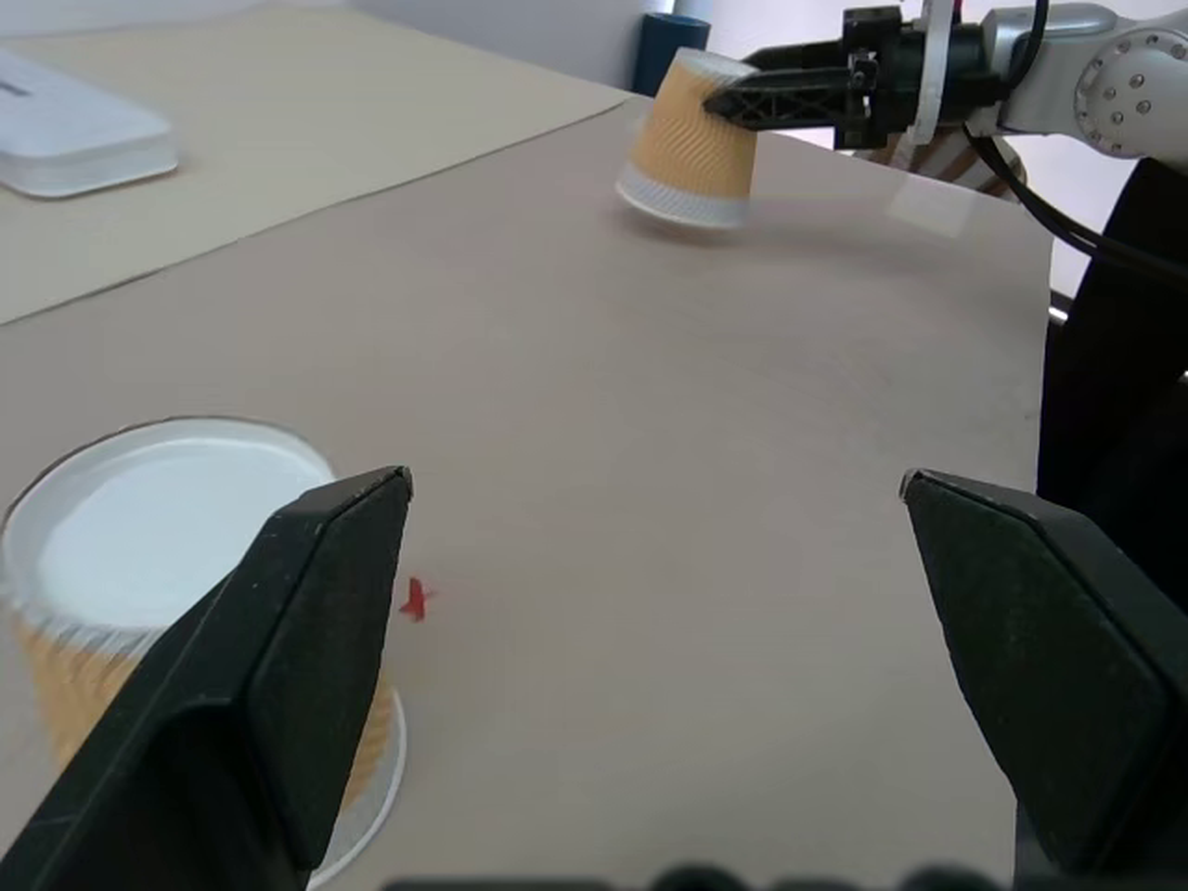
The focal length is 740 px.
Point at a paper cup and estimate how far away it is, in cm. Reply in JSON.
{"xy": [687, 175], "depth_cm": 42.9}
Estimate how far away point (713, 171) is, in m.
0.43
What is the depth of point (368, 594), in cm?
8.5
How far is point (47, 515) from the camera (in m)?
0.12
